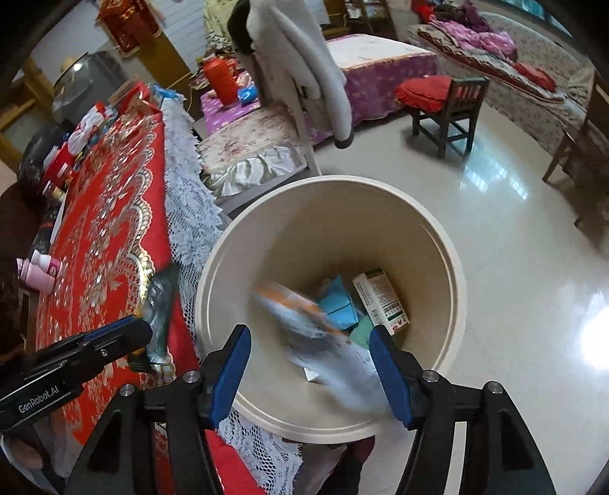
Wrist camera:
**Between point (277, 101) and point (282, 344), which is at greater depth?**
point (277, 101)

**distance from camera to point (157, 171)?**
about 33.1 cm

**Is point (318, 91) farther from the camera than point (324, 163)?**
no

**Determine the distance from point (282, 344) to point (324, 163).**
about 110.7 cm

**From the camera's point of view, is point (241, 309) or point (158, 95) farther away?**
point (158, 95)

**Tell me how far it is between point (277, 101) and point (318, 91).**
about 44.7 cm

